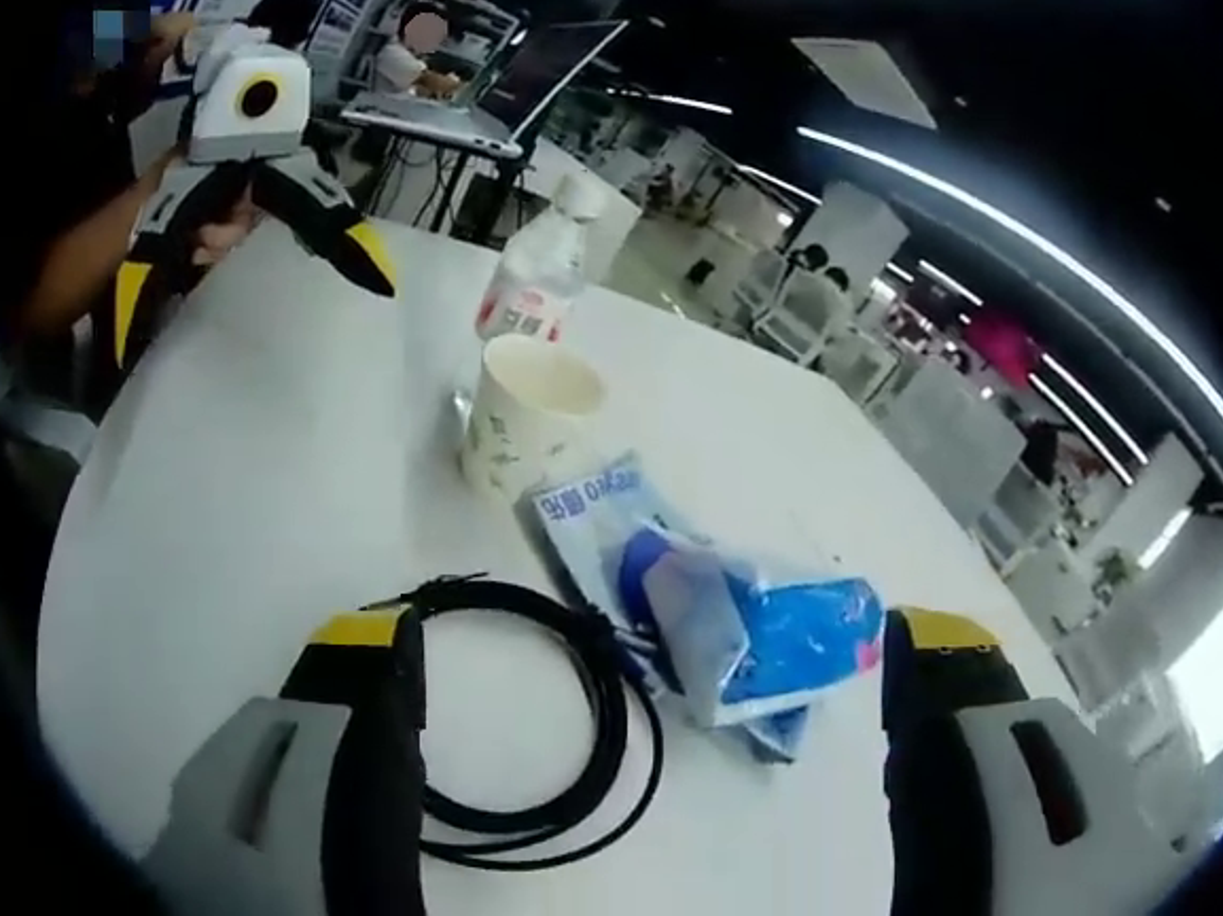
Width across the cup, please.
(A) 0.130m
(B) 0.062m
B
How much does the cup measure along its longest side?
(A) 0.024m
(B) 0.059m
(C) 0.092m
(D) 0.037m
C
